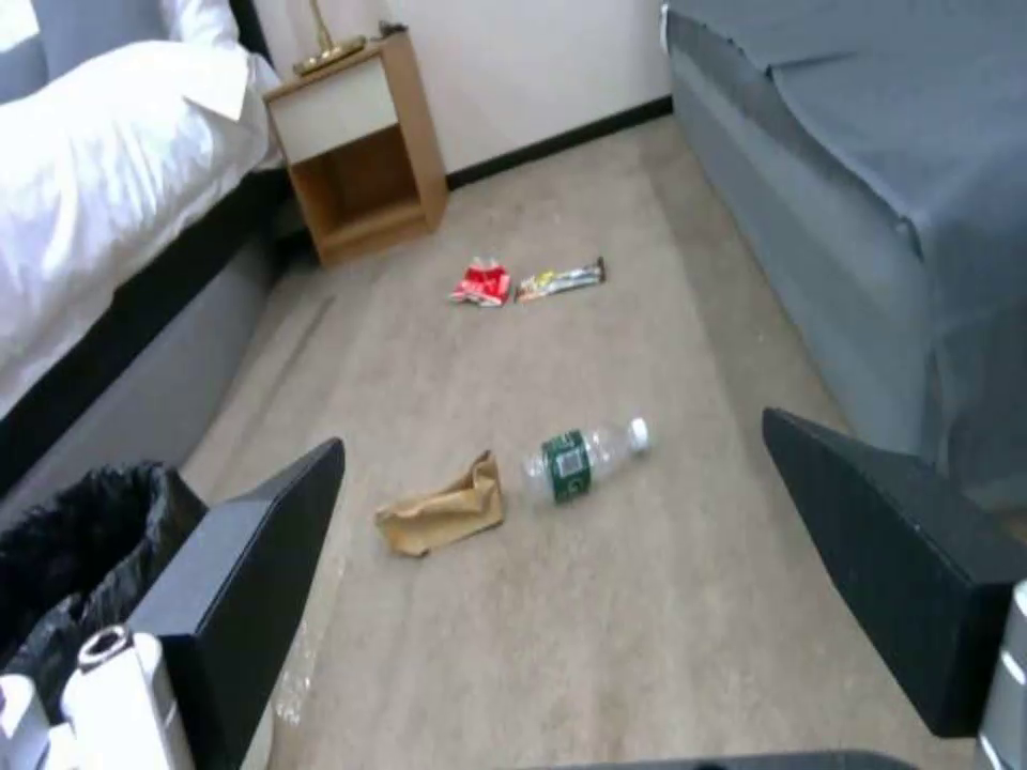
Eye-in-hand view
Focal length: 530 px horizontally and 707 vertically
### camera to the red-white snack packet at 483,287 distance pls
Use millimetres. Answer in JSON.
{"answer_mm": 1264}

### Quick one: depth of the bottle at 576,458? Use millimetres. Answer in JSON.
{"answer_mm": 711}

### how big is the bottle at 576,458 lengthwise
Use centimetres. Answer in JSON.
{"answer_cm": 17.7}

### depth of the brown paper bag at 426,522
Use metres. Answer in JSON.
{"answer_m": 0.745}

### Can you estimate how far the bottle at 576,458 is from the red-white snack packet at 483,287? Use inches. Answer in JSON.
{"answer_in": 24.6}

